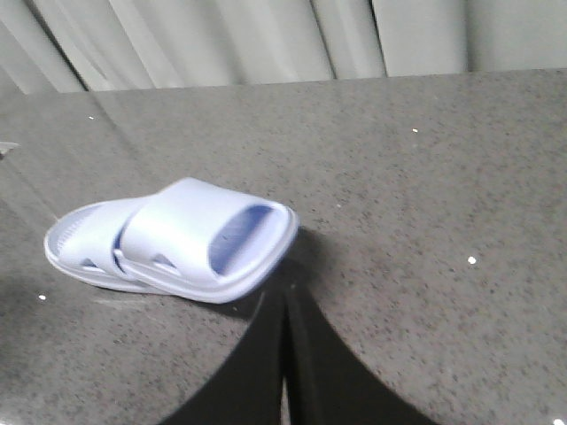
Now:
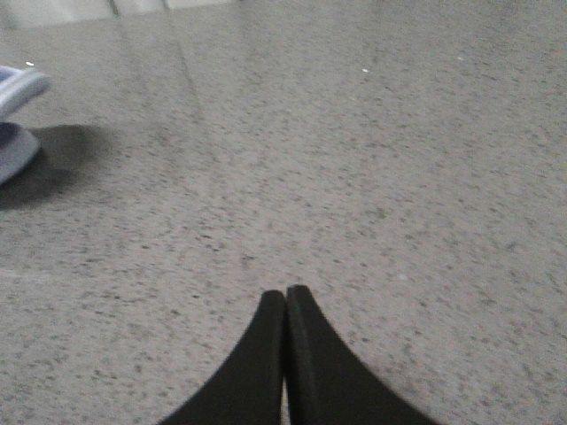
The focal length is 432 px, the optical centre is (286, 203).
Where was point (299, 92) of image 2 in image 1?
[546, 238]
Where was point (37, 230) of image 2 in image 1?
hidden
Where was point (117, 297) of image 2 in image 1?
out of view
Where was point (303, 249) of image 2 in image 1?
out of view
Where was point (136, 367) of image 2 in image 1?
out of view
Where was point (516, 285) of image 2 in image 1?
out of view
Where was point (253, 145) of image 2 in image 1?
[489, 309]
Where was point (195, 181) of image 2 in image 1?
[422, 342]
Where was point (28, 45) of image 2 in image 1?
[256, 108]
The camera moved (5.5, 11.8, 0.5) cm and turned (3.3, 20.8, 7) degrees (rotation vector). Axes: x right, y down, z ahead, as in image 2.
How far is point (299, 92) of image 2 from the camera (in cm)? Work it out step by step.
Same point in image 1: (546, 238)
Lens distortion: small
Corrected for the turn = (546, 238) rotated by (-3.3, -20.8, -7) degrees = (368, 238)
Disparity in y = 238 − 92 = 146 px
Pixels from centre = 238 − 203 = 35 px
Depth = (focal length × move down − pixels from centre × move ahead) / disparity = (432 × 11.8 − 35 × 0.5) / 146 = (5097.6 − 17.5) / 146 = 5080.1 / 146 = 34.8 cm
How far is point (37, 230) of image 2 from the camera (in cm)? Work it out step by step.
Same point in image 1: hidden, so can't triangulate
Depth by eye ≈ 28.3 cm
